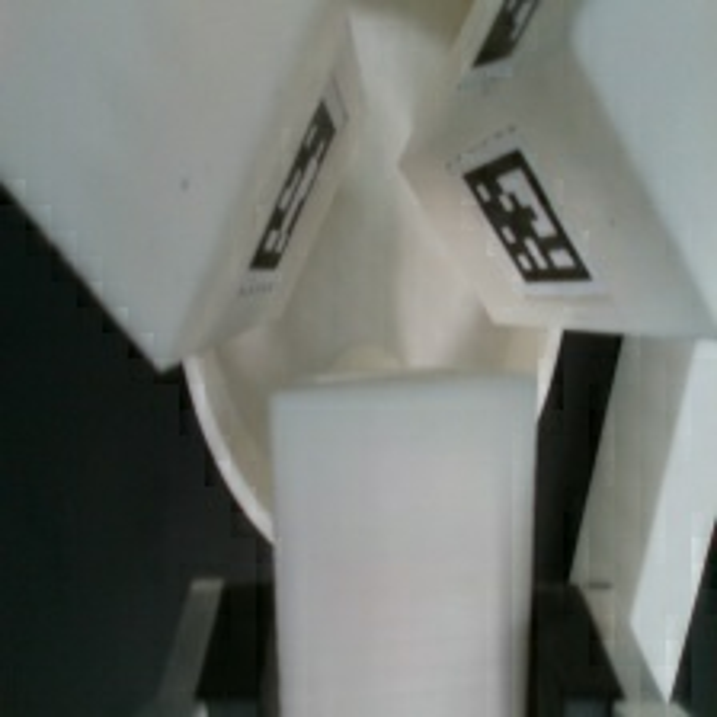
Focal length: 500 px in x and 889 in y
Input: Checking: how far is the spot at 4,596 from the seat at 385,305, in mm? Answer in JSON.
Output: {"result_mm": 128}
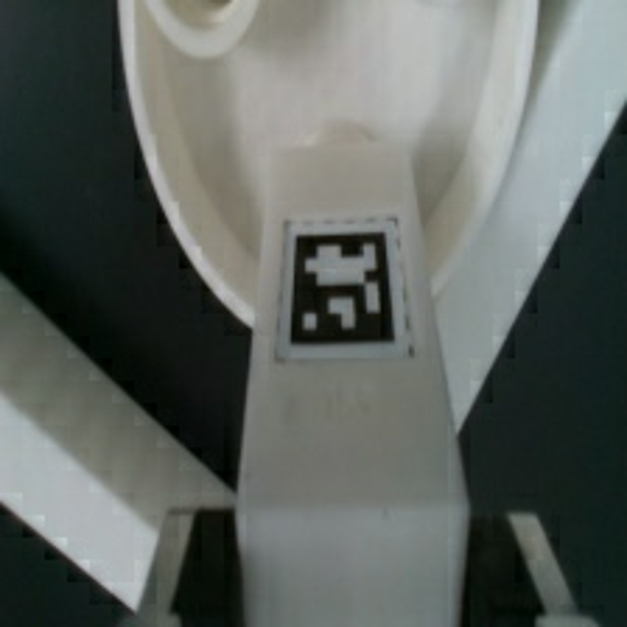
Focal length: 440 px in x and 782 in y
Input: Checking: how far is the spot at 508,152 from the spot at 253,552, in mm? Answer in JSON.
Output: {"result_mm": 90}
